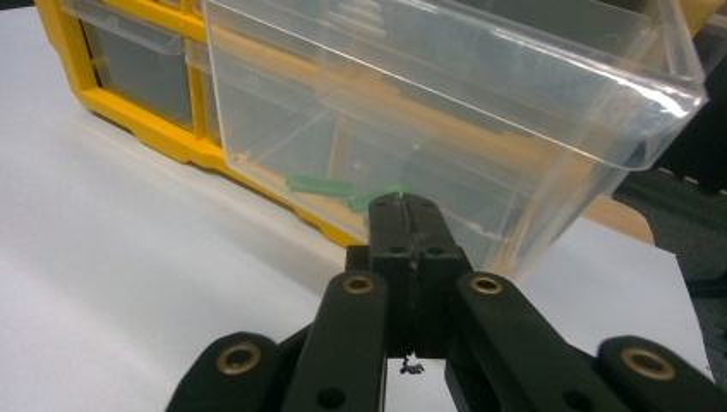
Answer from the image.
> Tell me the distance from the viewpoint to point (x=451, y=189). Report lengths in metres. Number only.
0.094
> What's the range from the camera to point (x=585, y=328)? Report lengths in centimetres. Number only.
26.1
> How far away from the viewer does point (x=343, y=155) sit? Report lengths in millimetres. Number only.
109
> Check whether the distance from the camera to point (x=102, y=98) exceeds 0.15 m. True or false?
True.
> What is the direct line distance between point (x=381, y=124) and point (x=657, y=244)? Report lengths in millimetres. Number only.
1735
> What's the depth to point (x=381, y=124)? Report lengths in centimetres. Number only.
9.4
